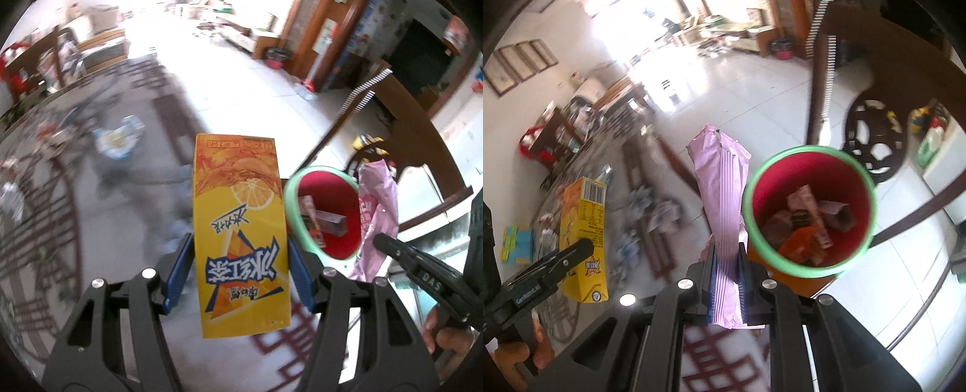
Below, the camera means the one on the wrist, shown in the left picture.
**From where this photo was taken, how far away is the table at [127, 229]? Answer in inches. Use a full sentence.**
Seen from the camera, the table at [127, 229] lies at a depth of 8.0 inches.

**Which of these is closer to the viewer: the spot at [286, 61] or the spot at [107, 159]? Use a full sentence.**
Out of the spot at [286, 61] and the spot at [107, 159], closest to the camera is the spot at [107, 159].

**Compare the depth of the spot at [270, 134] and the spot at [112, 139]. Which is farther? Use a full sentence.**
Of the spot at [270, 134] and the spot at [112, 139], the more remote from the camera is the spot at [270, 134].

**Checking: how far is the spot at [109, 175] from my camera right now? Answer in inches. Use a full sentence.**
Along the camera's viewing axis, the spot at [109, 175] is 9.0 inches out.

**Which of these is closer to the viewer: the spot at [343, 133] or the spot at [117, 234]? Use a full sentence.**
Of the spot at [343, 133] and the spot at [117, 234], the one in front from the camera's view is the spot at [117, 234].

**what is distance between the spot at [112, 139] and the table at [127, 229]
Answer in inches. Use a full sentence.**
A string stretched from the spot at [112, 139] to the table at [127, 229] would measure 6.2 inches.

